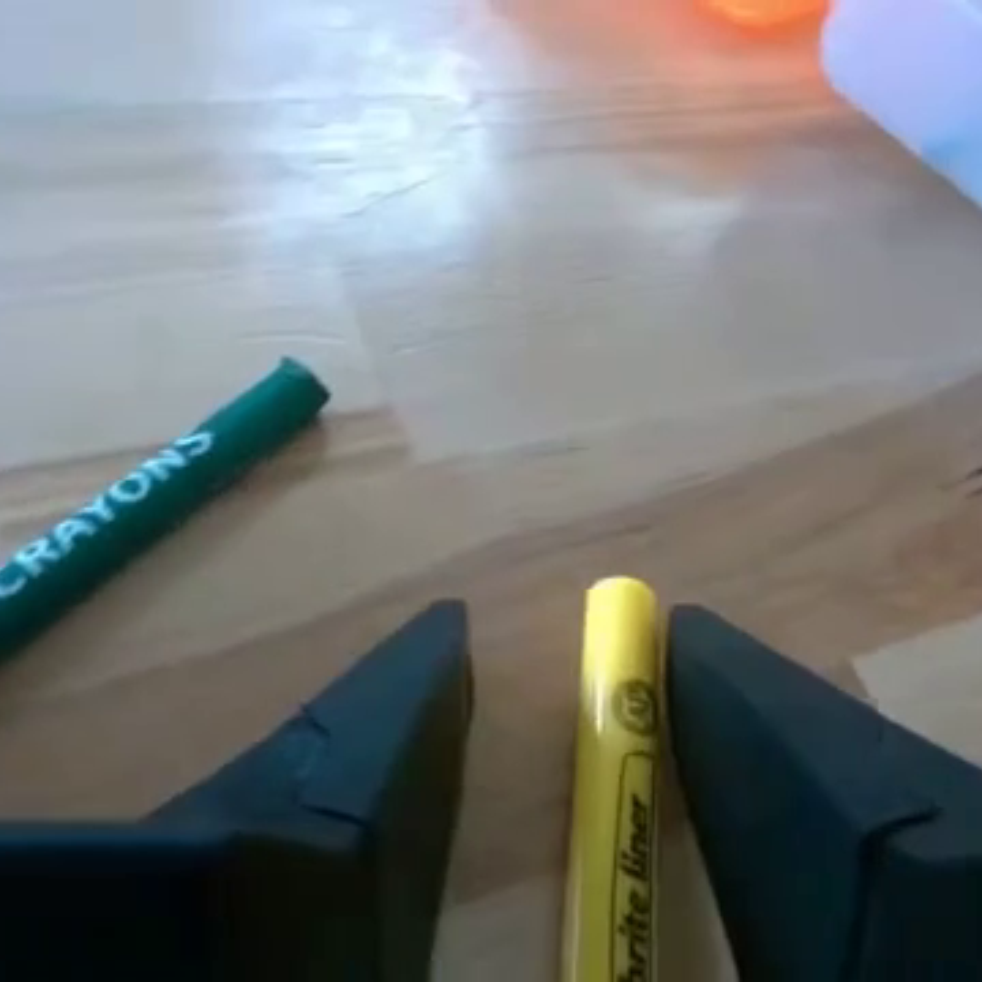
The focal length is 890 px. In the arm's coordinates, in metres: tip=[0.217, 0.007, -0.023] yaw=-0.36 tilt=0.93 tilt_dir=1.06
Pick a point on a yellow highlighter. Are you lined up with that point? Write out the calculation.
Yellow highlighter: pixel (609, 778)
Going straight down, the gripper lands at: (573, 652)
Error right in the picture ≈ 0.003 m
Error up in the picture ≈ -0.016 m
Picture right, in the arm's axes = (cos(yaw), sin(yaw)) = (cos(-0.36), sin(-0.36)) = (0.936, -0.352)
Picture up, in the arm's axes = (-sin(yaw), cos(yaw)) = (0.352, 0.936)
Move = error right · picture right + error up · picture up = 0.003 · (0.936, -0.352) + (-0.016) · (0.352, 0.936) = (-0.003, -0.016) m
New position = tip + move = (0.217, 0.007) + (-0.003, -0.016) = (0.214, -0.009) m
Length of the move = √((-0.003)² + (-0.016)²) = 0.016 m
Lined up (within 0.02 m)? 0.016 < 0.02, so yes
